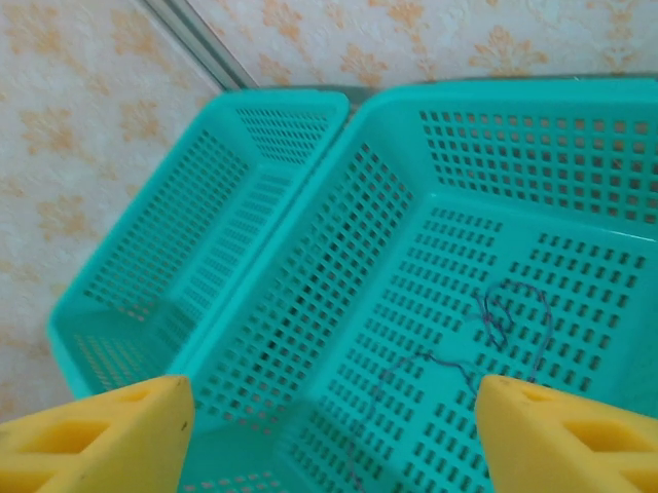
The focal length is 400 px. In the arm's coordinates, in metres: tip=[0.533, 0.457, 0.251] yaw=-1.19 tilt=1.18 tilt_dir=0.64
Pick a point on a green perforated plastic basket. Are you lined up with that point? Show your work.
Green perforated plastic basket: at (455, 189)
Going straight down, the gripper lands at: (517, 487)
Gap right in the image: about 0.010 m (measured in the arm's xy plane; from this camera angle, the point appears left of the landing spot)
Gap up in the image: about 0.231 m
Image right, in the arm's axes = (cos(yaw), sin(yaw)) = (cos(-1.19), sin(-1.19)) = (0.372, -0.928)
Image up, in the arm's axes = (-sin(yaw), cos(yaw)) = (0.928, 0.372)
Move = gap right * image right + gap up * image up = 0.010 * (0.372, -0.928) + 0.231 * (0.928, 0.372) = (0.218, 0.077) m
Target = tip + move = (0.533, 0.457) + (0.218, 0.077) = (0.751, 0.534) m
Length of the move = sqrt(0.218^2 + 0.077^2) = 0.231 m
Lined up (within 0.02 m)? 0.231 >= 0.02, so no
